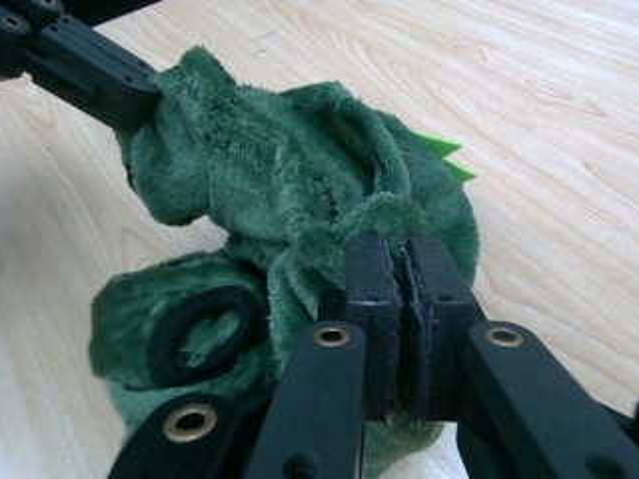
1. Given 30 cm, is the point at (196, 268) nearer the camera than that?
yes
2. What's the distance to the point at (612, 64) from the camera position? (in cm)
Around 30.3 cm.
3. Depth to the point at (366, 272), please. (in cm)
Maybe 8.6 cm.
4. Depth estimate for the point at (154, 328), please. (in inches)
Looks like 7.1 in.
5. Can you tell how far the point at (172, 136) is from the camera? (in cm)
Depth: 16.7 cm.
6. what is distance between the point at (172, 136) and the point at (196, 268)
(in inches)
It's about 2.4 in.
